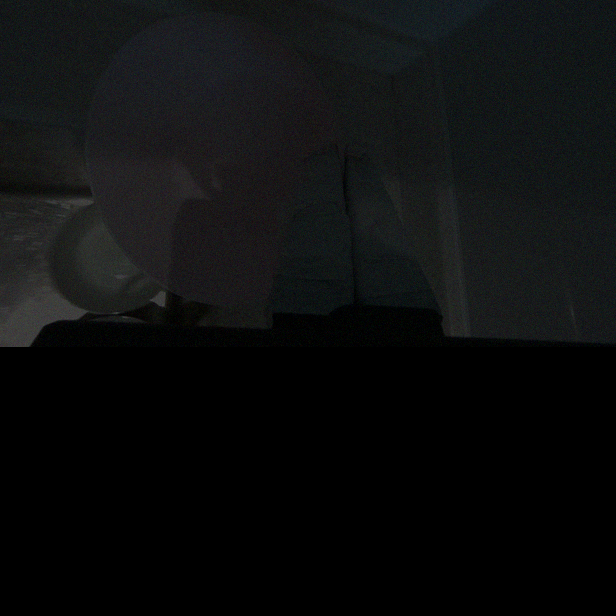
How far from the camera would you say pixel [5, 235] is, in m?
0.33 m
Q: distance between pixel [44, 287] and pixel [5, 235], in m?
0.07 m
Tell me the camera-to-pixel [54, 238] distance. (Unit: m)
0.35 m
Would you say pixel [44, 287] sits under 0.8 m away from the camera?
yes
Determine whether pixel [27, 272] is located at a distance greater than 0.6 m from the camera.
no
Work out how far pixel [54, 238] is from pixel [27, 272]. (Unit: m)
0.04 m
